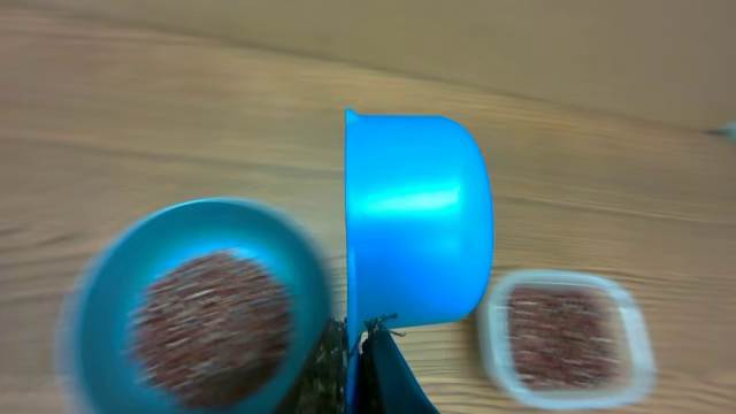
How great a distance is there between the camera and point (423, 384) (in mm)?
359

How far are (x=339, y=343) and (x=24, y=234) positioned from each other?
0.38 meters

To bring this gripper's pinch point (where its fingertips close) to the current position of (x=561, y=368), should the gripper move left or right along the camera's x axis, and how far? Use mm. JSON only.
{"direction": "right", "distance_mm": 195}

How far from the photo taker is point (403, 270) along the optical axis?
0.312ft

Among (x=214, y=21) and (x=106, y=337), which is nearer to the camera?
(x=106, y=337)

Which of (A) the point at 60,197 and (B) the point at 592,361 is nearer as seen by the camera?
(A) the point at 60,197

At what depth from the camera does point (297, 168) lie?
0.41m

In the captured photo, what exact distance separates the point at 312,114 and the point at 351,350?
0.40 metres

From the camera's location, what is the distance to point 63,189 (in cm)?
34.4

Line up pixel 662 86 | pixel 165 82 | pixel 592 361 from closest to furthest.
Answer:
pixel 592 361, pixel 165 82, pixel 662 86

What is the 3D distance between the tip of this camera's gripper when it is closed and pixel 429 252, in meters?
0.03

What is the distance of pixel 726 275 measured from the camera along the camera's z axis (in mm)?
510

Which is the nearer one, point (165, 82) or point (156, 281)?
point (156, 281)

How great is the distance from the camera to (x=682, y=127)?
0.60 meters

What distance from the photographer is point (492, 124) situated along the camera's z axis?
507mm

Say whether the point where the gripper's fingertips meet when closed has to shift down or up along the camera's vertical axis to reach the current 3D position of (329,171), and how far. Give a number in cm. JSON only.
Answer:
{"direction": "up", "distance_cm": 7.2}

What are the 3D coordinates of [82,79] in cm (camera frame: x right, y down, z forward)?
(-29.7, -13.2, 38.8)

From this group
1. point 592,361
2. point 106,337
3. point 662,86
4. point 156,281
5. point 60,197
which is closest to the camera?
point 106,337

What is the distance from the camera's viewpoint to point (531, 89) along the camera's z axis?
533mm

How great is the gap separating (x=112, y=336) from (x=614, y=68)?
62.6 centimetres

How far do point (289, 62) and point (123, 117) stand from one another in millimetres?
195

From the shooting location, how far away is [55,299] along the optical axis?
0.31 meters

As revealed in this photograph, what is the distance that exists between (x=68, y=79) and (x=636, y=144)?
0.75 metres

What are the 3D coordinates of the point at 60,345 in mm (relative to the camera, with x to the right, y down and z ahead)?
(-248, 114, 301)

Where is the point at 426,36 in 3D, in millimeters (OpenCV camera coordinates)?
(77, -214, 470)

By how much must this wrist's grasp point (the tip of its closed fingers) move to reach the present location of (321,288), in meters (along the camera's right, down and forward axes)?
(-0.033, 0.029, 0.195)

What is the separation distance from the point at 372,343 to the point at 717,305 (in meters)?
0.62
